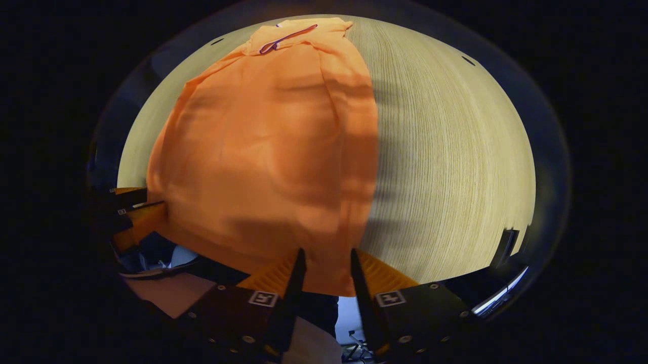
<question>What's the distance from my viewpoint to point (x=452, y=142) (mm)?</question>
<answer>approximately 132 millimetres</answer>
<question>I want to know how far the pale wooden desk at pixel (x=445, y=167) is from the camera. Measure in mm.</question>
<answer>approximately 130 millimetres</answer>
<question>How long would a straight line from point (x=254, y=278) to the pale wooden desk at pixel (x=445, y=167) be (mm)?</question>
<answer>approximately 198 millimetres</answer>
